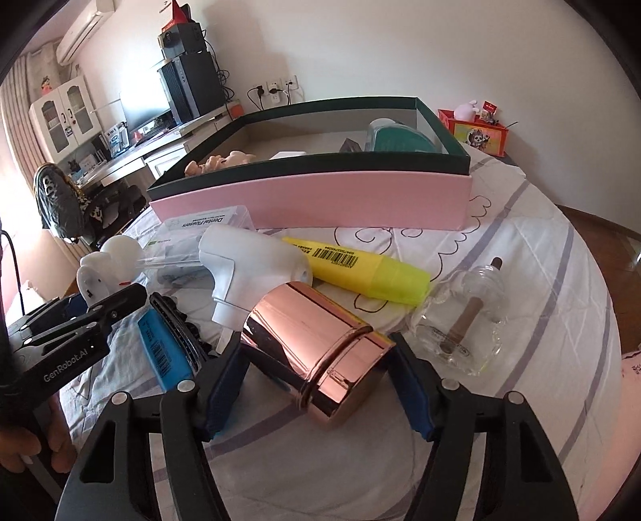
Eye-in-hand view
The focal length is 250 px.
Operator: what is distance of pixel (261, 338) to the camera
1: 0.093 metres
2: 0.046 metres
Robot: 1
Operator: At what distance from the camera does pixel (331, 409) appear?
1: 0.055 metres
2: 0.077 metres
Robot: 2
Operator: What's the as-the-crow-flies distance from pixel (449, 152) to pixel (331, 409)?
1: 0.187 metres
2: 0.330 metres
Robot: 1
Operator: Would you say pixel (317, 83) or pixel (214, 239) is farther from the camera?
1: pixel (317, 83)
2: pixel (214, 239)
Robot: 1
Operator: What depth would a depth sensor at the camera report for pixel (434, 330)?
1: 0.196 metres
2: 0.109 metres
Robot: 2
Operator: Can you estimate how far pixel (261, 338) is from pixel (307, 379)?
1: 0.013 metres
2: 0.025 metres
3: 0.047 metres
4: 0.007 metres
Robot: 2
Operator: Estimate depth: pixel (449, 152).
1: 0.314 metres
2: 0.220 metres
3: 0.153 metres
Robot: 3
Operator: what depth is pixel (307, 379) at
1: 0.081 metres
2: 0.178 metres
3: 0.120 metres
4: 0.264 metres
Robot: 1
